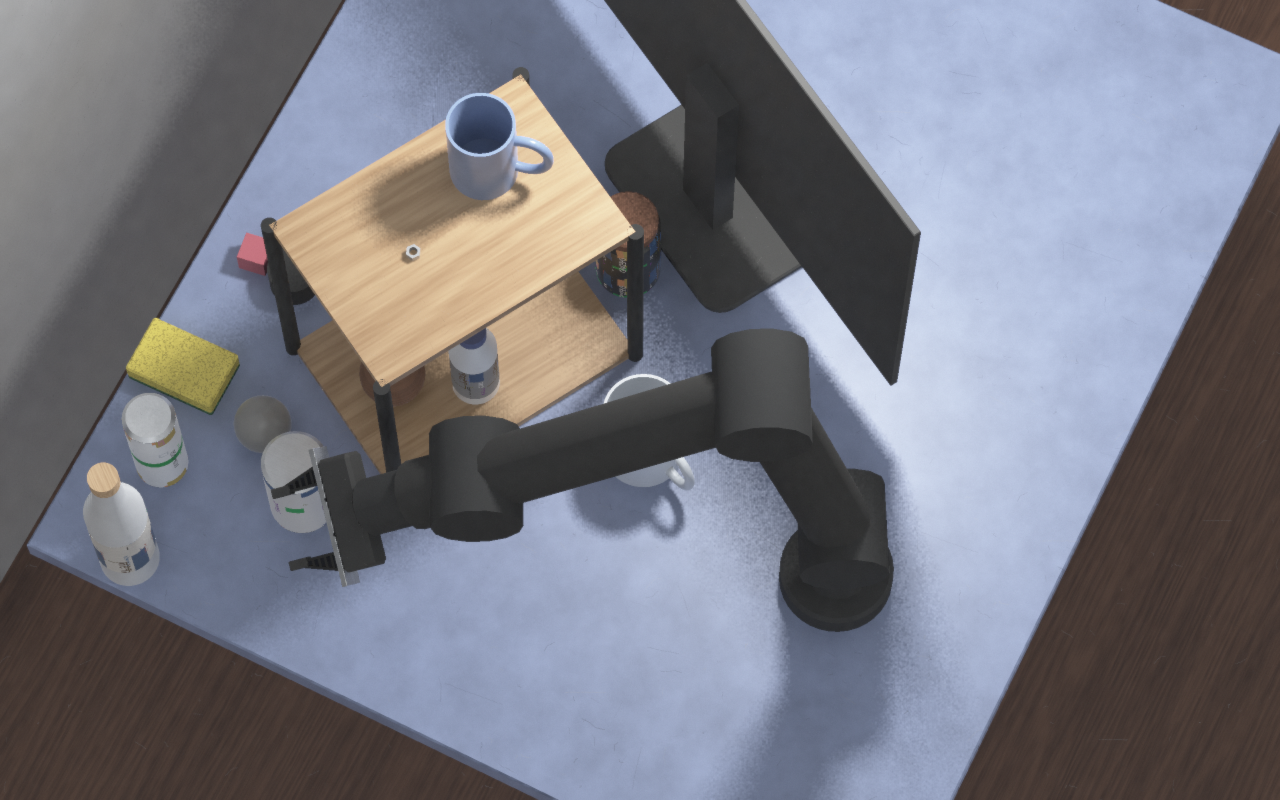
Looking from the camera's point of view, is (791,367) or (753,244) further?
(753,244)

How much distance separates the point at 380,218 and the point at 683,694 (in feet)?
1.865

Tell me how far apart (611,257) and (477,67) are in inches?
12.29

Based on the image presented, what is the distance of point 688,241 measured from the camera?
4.303m

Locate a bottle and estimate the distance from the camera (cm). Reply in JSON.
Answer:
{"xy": [475, 368], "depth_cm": 414.6}

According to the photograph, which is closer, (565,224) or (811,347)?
(565,224)

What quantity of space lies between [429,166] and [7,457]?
3.148ft

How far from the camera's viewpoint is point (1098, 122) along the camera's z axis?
436.4 cm

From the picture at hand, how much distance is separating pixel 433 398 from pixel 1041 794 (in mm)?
1021

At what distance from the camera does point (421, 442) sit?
166.17 inches

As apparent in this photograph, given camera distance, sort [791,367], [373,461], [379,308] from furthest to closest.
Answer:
[373,461]
[379,308]
[791,367]

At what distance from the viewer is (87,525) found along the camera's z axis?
4.051 meters

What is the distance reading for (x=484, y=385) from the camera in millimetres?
4194

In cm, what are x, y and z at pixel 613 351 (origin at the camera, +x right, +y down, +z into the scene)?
(-2.7, -4.9, 425.7)

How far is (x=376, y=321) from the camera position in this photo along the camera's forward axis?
12.940 ft

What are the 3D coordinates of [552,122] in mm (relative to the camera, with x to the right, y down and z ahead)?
(-84, -267, 4020)

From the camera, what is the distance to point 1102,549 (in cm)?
496.0

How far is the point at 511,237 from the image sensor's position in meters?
3.976
